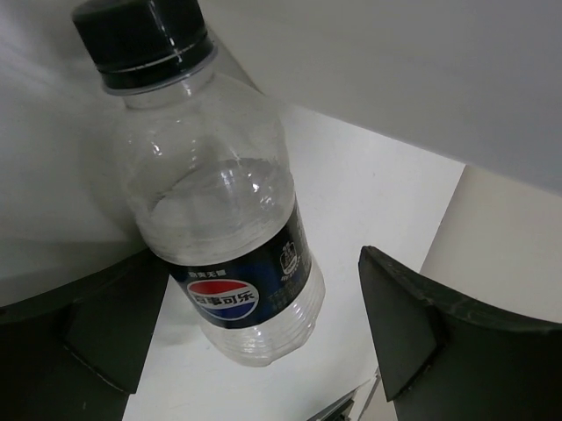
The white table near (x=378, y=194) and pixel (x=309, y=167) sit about 161 millimetres from each other.
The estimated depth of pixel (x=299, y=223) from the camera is 132 millimetres.
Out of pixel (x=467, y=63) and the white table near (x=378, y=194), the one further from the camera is the white table near (x=378, y=194).
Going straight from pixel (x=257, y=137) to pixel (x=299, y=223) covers 39 millimetres.
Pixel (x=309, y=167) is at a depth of 229 millimetres.
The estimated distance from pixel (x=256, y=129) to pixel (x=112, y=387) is 90 millimetres.
